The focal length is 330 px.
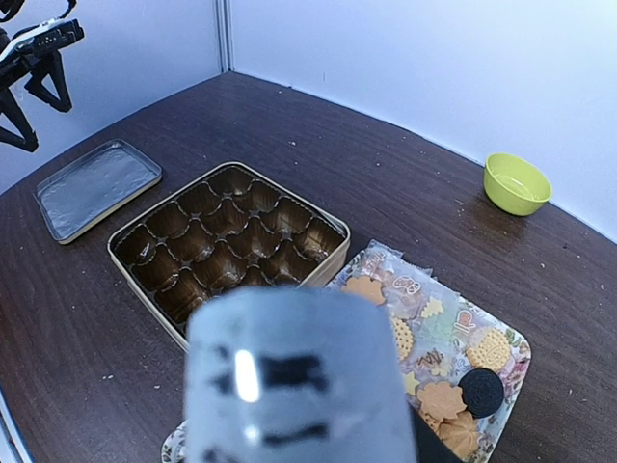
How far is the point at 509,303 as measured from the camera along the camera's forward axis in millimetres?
319

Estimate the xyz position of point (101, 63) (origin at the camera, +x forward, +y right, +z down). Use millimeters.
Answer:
(519, -438, -343)

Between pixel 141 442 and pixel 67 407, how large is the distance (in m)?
0.086

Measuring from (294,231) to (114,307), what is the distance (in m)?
0.211

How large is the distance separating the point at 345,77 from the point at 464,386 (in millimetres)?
576

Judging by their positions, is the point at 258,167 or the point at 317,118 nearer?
the point at 258,167

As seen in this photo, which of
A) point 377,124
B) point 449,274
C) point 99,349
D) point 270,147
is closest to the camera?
point 99,349

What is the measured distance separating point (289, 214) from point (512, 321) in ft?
0.889

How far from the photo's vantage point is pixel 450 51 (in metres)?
0.450

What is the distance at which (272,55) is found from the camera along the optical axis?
68.5 cm

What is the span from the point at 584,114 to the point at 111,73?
2.883ft

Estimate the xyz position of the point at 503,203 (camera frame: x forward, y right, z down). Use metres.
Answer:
(0.399, 0.263, -0.036)

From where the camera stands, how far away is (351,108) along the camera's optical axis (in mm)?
609

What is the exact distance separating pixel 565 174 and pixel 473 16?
29.7 centimetres

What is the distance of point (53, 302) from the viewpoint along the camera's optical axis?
11.30 inches

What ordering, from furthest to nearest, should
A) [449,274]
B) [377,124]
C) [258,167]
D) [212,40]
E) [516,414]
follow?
[212,40] → [377,124] → [258,167] → [449,274] → [516,414]

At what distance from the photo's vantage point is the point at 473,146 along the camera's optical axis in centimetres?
52.3

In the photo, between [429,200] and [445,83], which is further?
[445,83]

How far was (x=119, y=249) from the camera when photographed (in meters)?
0.285

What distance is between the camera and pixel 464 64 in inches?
17.68

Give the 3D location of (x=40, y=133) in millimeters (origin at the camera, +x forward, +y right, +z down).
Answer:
(477, -549, -192)

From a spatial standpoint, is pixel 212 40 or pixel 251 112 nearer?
pixel 251 112

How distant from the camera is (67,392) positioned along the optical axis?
223mm
